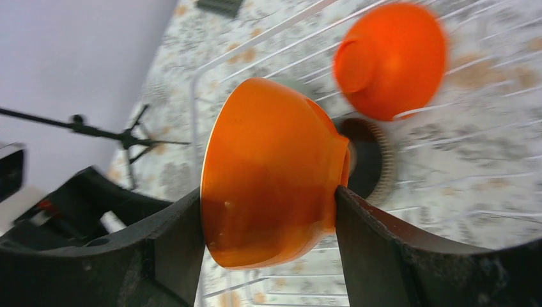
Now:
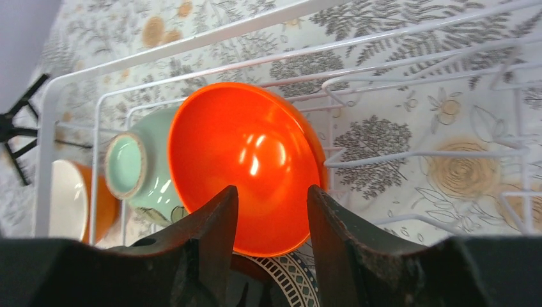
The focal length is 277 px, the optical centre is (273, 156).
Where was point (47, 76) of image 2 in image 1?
[148, 105]
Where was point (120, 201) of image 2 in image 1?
hidden
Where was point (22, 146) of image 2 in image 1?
[137, 154]
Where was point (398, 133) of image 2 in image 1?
hidden
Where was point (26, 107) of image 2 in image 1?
[137, 126]
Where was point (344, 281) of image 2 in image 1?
on the gripper
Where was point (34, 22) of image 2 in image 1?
[134, 73]
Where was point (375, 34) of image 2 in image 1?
hidden
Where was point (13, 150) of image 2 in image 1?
[131, 157]
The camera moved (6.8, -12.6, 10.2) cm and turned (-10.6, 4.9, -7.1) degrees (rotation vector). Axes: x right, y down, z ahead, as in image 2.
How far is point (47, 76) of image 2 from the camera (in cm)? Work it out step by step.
Match in image 1: (148, 105)
Lens distortion: small
Corrected for the turn = (148, 105) rotated by (10.6, -4.9, 7.1) degrees = (121, 27)
Disparity in x = 121 - 47 = 74 px
Pixels from centre = 121 - 273 = -152 px
Depth = (focal length * move right - pixels from centre * move ahead) / disparity = (277 * 6.8 - (-152) * 10.2) / 74 = (1883.6 - (-1550.4)) / 74 = 3434 / 74 = 46.4 cm
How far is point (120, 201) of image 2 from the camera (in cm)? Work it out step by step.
Match in image 1: hidden, so can't triangulate
Depth ≈ 35.0 cm
